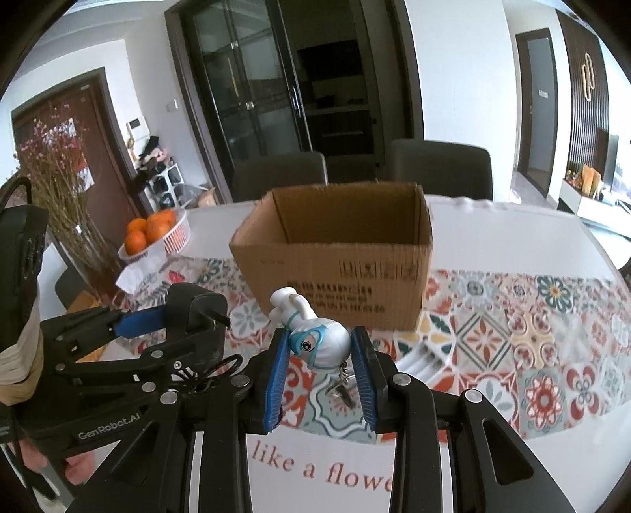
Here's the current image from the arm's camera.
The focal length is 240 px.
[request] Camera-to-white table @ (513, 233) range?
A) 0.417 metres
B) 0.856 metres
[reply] A
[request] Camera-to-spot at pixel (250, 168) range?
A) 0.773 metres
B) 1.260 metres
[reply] A
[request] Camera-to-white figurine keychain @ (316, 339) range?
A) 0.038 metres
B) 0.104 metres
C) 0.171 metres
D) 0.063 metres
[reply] B
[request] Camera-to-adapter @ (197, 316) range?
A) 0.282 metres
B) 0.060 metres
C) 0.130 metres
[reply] C
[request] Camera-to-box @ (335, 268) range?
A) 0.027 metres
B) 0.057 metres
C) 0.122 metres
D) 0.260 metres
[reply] D
